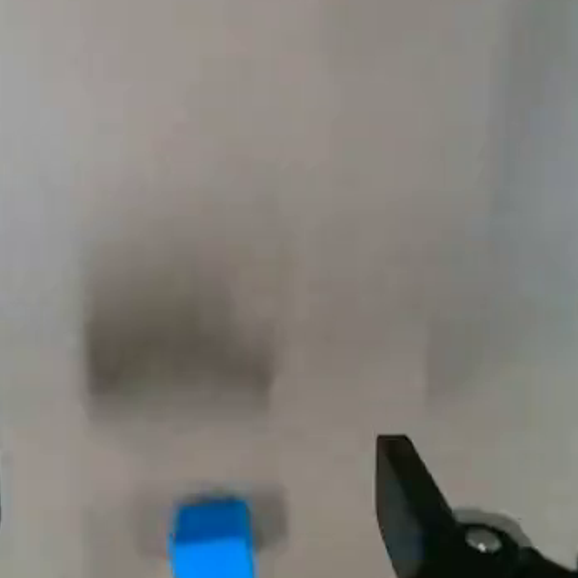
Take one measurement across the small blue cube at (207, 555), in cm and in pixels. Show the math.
Actual size ~ 2.2 cm
Edges: (172, 558), (253, 552)
Size in pixels = sqrt((253 - 172)**2 + (558 - 552)**2) = 81 px
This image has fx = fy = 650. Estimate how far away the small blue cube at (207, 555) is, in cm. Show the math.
Distance from the camera = focal length * actual size / size in pixels = 650 * 2.2 / 81 = 17.7 cm
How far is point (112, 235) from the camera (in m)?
0.170
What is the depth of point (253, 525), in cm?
18.9
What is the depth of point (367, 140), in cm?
16.5
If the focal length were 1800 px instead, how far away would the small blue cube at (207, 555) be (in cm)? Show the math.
Distance from the camera = focal length * actual size / size in pixels = 1800 * 2.2 / 81 = 48.9 cm
